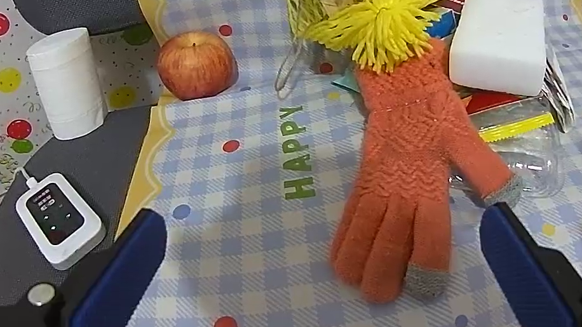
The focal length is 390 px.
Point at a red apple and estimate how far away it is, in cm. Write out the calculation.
Location: (197, 73)
Opposite edges: (160, 77), (233, 53)
Span in pixels = √((233 − 160)² + (77 − 53)²) = 77 px
Real span ≈ 8.1 cm
Depth = focal length × real span ÷ span in pixels = 390 × 8.1 ÷ 77 = 41.0 cm
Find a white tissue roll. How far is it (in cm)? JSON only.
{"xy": [67, 82], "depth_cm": 34.1}
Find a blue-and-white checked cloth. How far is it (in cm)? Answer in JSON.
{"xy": [260, 312], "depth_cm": 21.5}
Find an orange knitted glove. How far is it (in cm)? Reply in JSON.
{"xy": [400, 185], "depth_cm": 24.9}
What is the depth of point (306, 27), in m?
0.352
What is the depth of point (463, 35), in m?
0.265
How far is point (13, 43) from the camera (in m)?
0.439
